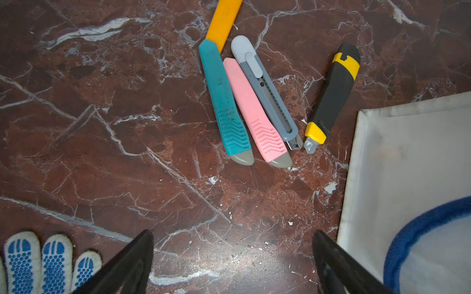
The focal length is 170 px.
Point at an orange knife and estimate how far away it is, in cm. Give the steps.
Position in the image: (223, 20)
Edges: (212, 19), (231, 27)
Size in the image = sqrt((231 - 212)^2 + (27 - 19)^2) = 21 px
True size ≈ 2.8 cm
Depth = focal length * true size / size in the image = 170 * 2.8 / 21 = 22.7 cm
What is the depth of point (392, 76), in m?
0.268
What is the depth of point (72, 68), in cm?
19.9
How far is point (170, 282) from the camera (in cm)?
20.5
